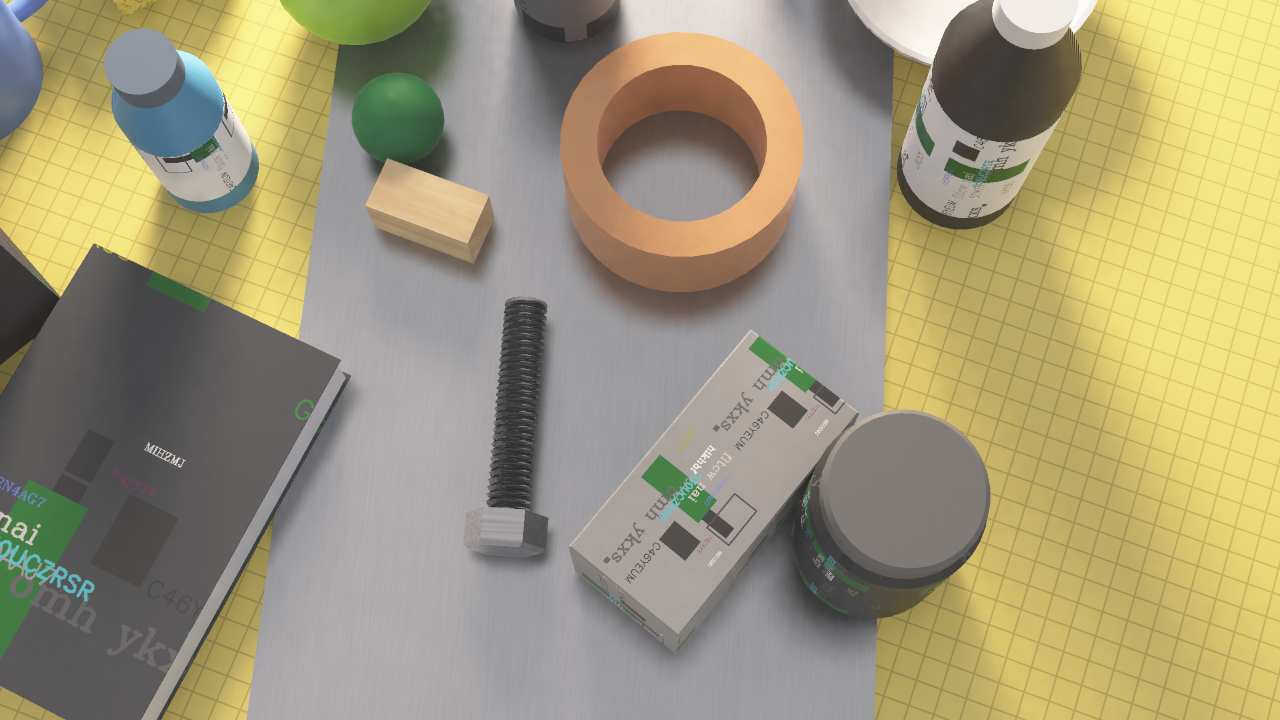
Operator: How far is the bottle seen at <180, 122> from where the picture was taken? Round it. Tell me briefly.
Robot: Somewhere near 68cm.
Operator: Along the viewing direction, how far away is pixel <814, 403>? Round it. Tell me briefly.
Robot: That's 67cm.
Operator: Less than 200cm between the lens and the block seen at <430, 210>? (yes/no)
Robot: yes
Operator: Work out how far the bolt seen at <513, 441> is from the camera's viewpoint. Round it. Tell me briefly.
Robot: About 71cm.
